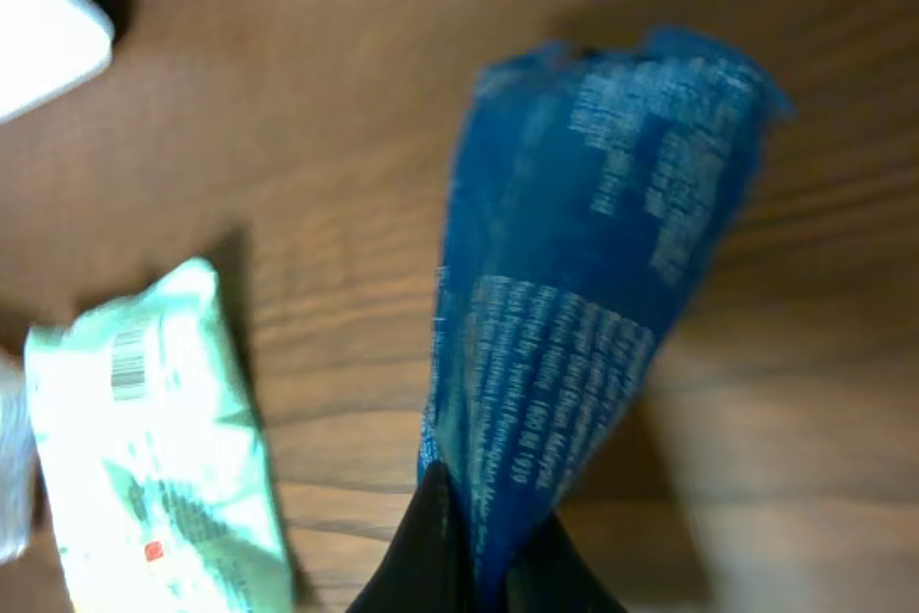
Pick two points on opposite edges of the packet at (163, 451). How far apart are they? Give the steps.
Real span ≈ 6.7 cm
Edge pixels: (45, 476), (259, 431)
Span in the image = √((259 − 45)² + (476 − 431)²) = 219 px
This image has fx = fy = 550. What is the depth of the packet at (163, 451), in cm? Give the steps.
Depth = focal length × real span / span in the image = 550 × 6.7 / 219 = 16.8 cm
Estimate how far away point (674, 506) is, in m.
0.139
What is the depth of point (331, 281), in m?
0.167
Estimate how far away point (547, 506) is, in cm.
7.3
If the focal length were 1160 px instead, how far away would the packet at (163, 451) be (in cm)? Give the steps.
Depth = focal length × real span / span in the image = 1160 × 6.7 / 219 = 35.5 cm
